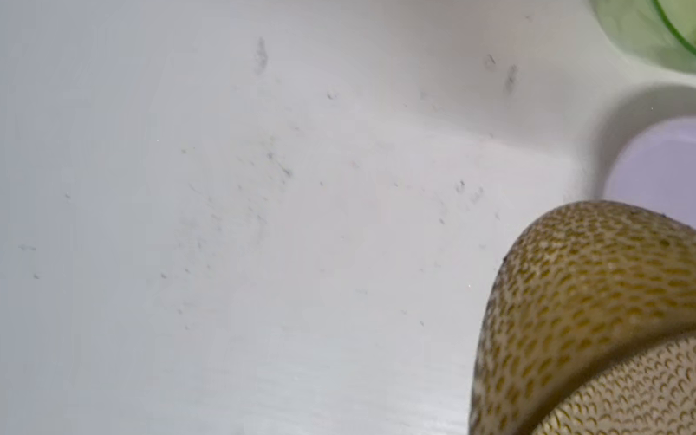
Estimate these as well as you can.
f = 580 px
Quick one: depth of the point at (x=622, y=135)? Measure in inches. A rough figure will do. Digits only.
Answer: 9
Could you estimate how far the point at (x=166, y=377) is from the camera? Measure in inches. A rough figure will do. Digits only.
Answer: 10
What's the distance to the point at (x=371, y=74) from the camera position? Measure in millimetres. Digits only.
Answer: 230
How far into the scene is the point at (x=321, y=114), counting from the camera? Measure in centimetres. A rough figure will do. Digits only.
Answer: 24
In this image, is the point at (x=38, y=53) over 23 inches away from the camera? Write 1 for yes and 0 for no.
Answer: 0
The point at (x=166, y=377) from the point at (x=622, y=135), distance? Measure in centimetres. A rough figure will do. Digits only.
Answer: 20
